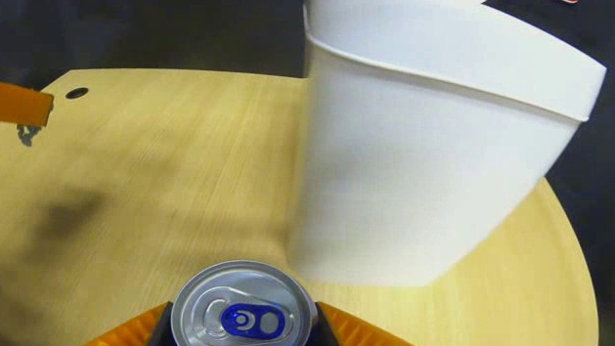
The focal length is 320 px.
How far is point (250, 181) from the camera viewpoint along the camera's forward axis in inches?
13.17

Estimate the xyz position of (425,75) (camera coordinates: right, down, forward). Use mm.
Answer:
(52, -46, 122)

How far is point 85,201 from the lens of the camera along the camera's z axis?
10.69 inches

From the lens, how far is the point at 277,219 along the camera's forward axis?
299mm

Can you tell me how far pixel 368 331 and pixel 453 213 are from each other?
0.10 m

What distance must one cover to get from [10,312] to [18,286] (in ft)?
0.10

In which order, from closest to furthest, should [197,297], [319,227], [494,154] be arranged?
[197,297] → [494,154] → [319,227]

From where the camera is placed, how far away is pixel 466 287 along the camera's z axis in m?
0.27

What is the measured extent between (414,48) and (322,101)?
0.05 metres

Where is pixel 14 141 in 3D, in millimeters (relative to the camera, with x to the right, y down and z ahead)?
(-446, -61, 323)

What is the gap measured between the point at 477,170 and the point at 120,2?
0.65 meters

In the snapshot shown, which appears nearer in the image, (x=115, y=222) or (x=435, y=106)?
(x=435, y=106)

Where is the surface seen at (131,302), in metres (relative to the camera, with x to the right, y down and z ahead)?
(-0.136, 0.121, 0.202)

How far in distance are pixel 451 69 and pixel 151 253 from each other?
0.27m

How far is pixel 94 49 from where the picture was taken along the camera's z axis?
50.9cm

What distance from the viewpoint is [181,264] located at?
241 mm

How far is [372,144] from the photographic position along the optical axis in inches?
5.88

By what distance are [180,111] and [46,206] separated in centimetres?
24.7

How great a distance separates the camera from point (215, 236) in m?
0.27

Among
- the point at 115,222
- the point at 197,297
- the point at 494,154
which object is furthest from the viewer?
the point at 115,222

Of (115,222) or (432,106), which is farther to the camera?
(115,222)

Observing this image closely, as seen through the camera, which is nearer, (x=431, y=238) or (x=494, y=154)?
(x=494, y=154)

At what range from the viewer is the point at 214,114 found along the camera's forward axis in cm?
42.9
